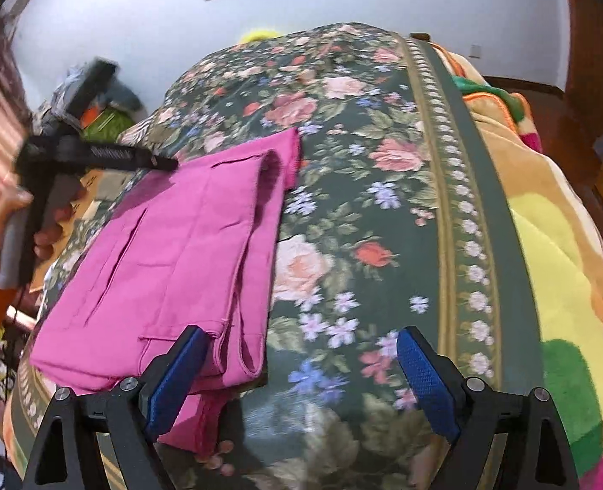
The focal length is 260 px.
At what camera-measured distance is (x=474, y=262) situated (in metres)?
0.134

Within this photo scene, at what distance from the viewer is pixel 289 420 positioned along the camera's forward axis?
9.5 cm

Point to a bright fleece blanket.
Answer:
(564, 256)

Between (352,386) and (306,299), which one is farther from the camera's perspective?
(306,299)

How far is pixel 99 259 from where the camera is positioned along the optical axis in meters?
0.182

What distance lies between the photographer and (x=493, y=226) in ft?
0.477

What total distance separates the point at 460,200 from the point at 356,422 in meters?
0.161

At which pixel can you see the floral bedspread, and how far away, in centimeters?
(350, 217), 17.1 centimeters

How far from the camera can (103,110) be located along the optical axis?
1133mm

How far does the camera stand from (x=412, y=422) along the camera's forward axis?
86 mm

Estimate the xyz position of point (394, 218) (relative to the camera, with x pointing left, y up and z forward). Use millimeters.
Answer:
(-61, 18, 163)

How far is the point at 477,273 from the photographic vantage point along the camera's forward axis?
0.130 metres

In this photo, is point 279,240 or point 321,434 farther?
point 279,240

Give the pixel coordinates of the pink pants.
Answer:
(172, 260)

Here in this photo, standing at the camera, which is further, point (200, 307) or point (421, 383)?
point (200, 307)

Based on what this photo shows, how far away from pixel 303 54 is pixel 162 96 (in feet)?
4.449

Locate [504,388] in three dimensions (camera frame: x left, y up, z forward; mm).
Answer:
(-100, -68, 84)

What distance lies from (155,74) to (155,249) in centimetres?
167.2

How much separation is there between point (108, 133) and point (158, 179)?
1522mm

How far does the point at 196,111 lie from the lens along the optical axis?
1.143 feet
